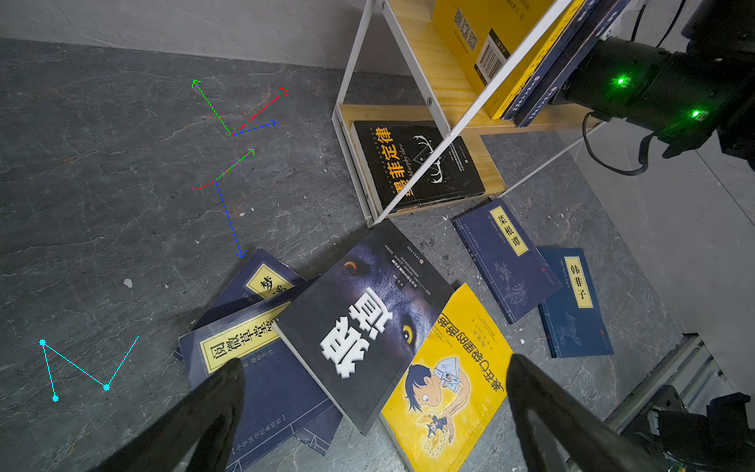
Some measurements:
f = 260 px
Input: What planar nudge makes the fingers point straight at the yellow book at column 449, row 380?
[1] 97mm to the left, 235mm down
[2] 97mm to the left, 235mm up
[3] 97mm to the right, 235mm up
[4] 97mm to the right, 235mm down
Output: [4]
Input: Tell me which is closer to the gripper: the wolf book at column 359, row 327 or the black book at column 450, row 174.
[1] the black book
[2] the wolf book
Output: [2]
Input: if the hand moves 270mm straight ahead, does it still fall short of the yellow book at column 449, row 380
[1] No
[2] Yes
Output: [1]
